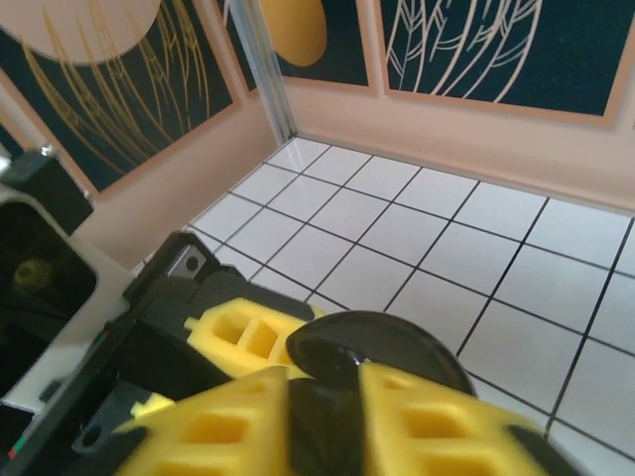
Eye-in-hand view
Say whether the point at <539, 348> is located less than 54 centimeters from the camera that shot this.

yes

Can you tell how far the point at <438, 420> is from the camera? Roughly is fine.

Close to 7 centimeters.

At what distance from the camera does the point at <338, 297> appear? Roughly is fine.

Somewhere near 52 centimeters.

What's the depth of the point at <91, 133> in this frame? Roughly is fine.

The point at <91, 133> sits about 61 centimeters away.

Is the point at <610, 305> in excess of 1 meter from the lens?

no

